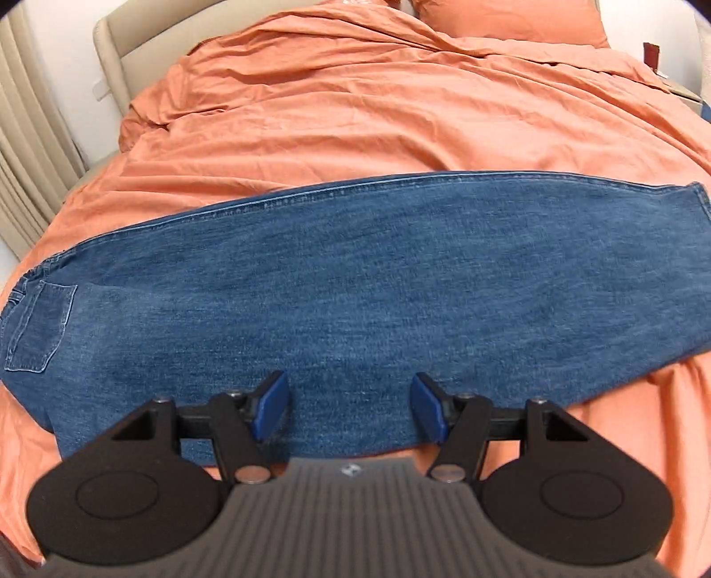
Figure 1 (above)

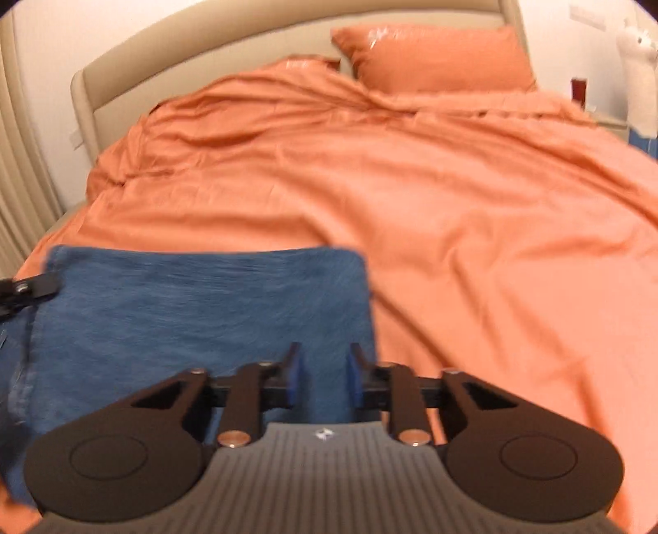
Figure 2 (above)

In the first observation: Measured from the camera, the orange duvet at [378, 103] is 42.2 cm away.
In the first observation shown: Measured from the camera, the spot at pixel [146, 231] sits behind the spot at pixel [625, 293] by 16.9 cm.
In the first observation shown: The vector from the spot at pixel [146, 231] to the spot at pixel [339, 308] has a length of 27.7 cm.
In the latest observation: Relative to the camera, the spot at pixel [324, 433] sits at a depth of 5.9 cm.
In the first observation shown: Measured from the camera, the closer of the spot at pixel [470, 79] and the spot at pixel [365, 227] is the spot at pixel [365, 227].
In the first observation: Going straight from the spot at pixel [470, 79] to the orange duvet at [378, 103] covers 19.2 cm.
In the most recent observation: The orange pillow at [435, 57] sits 70.9 cm from the camera.
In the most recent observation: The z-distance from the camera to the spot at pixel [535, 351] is 16.4 cm.
